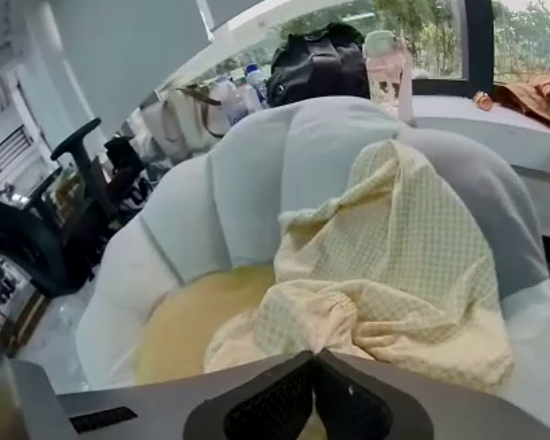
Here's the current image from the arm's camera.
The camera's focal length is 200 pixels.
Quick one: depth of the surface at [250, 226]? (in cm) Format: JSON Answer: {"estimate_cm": 45.6}
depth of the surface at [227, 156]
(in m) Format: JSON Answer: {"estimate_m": 0.503}
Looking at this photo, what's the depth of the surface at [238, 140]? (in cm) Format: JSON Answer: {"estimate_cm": 49.0}
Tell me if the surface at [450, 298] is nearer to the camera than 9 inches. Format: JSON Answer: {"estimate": true}
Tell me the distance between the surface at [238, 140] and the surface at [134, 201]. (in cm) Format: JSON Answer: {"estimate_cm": 117.0}
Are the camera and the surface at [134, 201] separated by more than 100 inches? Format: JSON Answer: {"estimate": false}
